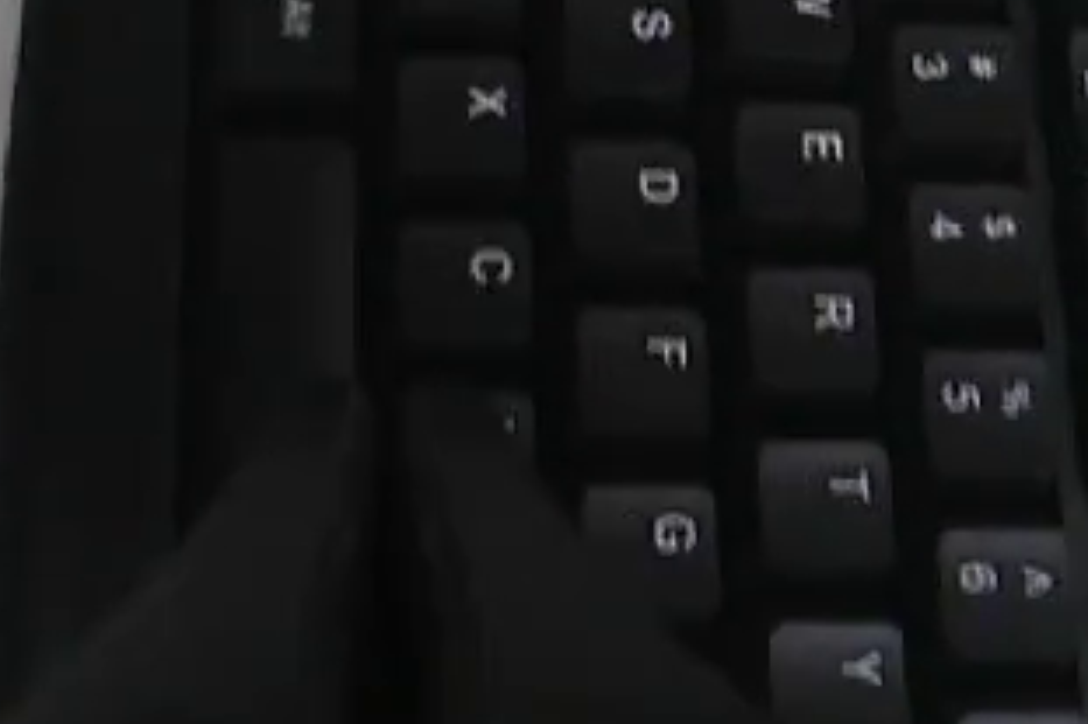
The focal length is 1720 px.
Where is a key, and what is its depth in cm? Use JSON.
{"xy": [834, 673], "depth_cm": 17.9}
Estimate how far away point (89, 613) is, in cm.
17.9
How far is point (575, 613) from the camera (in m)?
0.08
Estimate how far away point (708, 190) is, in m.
0.20
